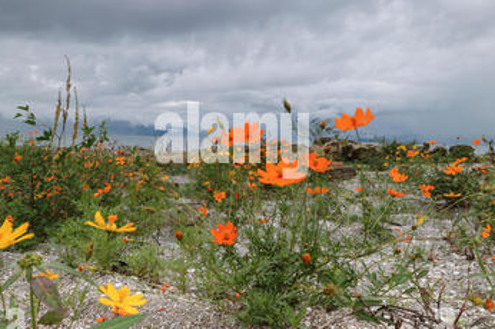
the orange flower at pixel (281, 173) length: 52 mm
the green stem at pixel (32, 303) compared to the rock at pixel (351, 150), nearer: the green stem
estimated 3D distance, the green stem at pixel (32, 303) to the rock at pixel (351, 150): 2209 mm
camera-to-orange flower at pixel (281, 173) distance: 460 mm
